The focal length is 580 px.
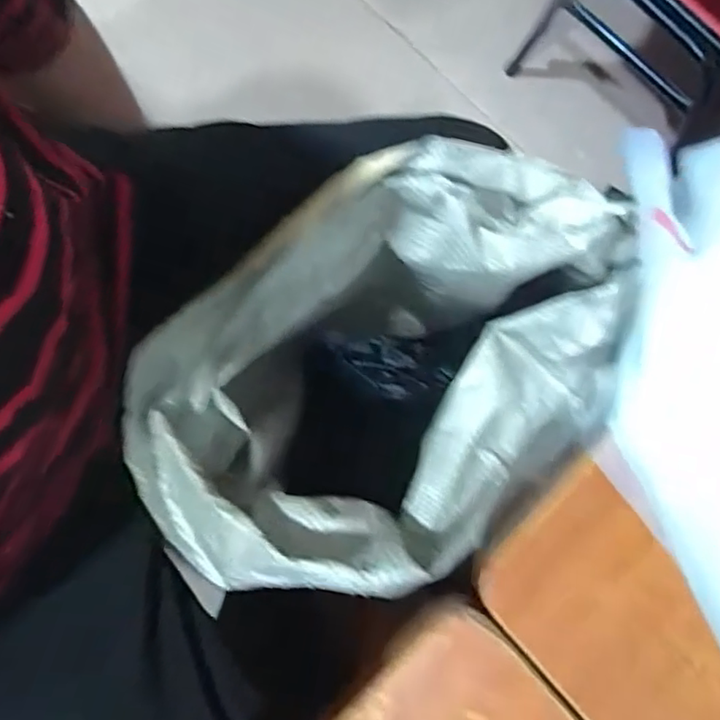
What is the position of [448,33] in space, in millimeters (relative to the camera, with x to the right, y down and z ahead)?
(171, -625, 1017)

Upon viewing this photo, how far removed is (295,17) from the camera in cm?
108.8

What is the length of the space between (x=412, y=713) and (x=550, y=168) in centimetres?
34.3

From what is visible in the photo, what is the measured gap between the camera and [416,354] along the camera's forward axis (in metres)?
0.759

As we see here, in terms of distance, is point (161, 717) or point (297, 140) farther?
point (297, 140)

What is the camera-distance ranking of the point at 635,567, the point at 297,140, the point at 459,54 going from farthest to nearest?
the point at 459,54 → the point at 297,140 → the point at 635,567

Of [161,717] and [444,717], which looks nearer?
[444,717]

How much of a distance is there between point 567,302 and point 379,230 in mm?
146

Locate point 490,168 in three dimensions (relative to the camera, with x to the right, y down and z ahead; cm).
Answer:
(9.0, -13.2, 37.1)

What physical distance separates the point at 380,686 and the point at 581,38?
98.8 cm

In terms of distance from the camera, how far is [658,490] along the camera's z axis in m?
0.281

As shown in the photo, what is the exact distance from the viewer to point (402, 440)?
663mm

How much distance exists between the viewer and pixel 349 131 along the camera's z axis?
0.447 metres

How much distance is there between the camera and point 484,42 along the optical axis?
3.283ft

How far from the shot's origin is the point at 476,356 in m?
0.435

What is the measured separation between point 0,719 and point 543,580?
323 mm

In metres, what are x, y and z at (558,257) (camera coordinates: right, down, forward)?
(0.137, -0.071, 0.375)

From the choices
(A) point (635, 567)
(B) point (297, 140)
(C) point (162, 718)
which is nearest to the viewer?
(A) point (635, 567)

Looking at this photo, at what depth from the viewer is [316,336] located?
0.751 m

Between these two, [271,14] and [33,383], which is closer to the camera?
[33,383]

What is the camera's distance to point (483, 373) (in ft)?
1.395

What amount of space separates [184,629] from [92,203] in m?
0.289

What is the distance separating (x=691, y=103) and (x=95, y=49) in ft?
2.309
